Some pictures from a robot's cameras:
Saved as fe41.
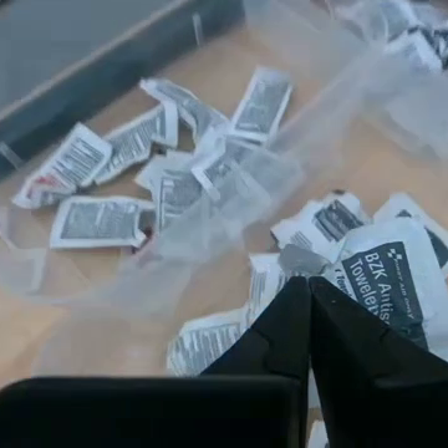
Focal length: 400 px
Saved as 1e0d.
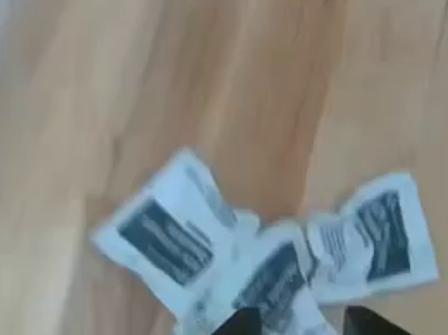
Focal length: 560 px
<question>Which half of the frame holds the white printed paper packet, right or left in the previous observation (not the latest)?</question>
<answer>left</answer>
